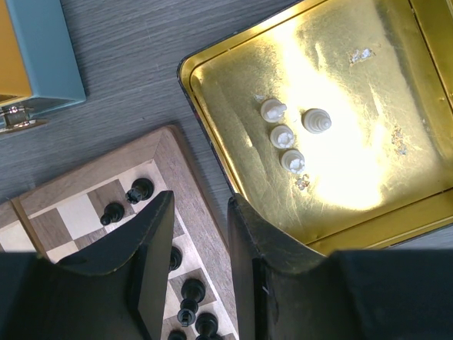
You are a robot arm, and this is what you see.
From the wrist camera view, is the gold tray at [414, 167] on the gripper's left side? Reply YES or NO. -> NO.
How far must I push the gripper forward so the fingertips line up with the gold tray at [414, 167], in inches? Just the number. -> 3.0
